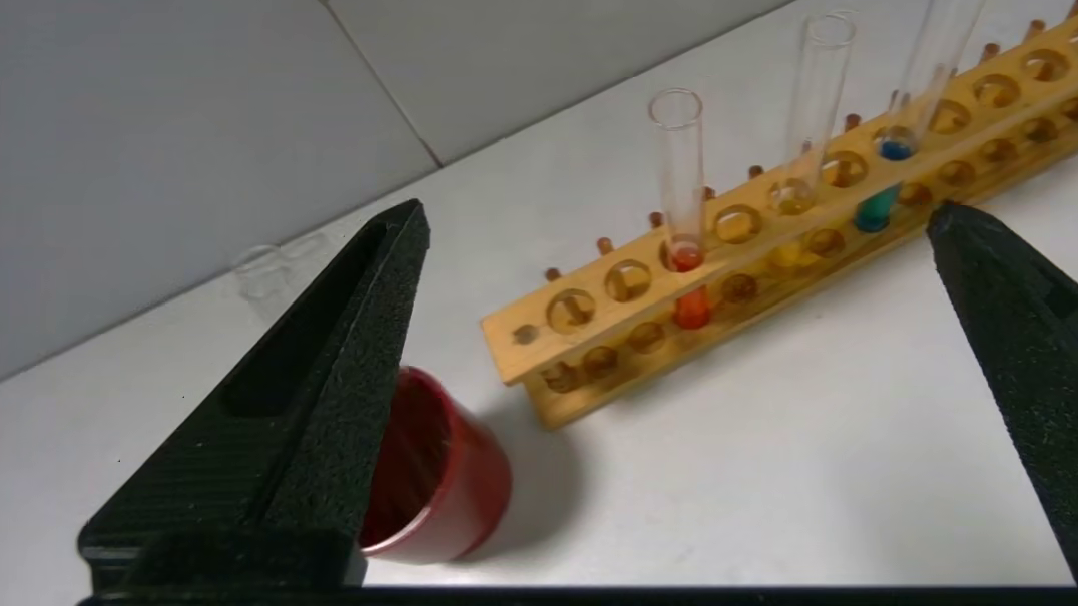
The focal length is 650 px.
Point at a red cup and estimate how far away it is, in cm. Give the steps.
Pixel: (453, 452)
Endpoints: (422, 562), (460, 406)
Apparent size = √((460 − 422)² + (562 − 406)²) = 161 px
True size ≈ 7.4 cm
Distance = focal length × true size / apparent size = 650 × 7.4 / 161 = 29.9 cm
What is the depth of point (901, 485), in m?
0.32
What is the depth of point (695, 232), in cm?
27.9
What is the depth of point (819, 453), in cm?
33.1
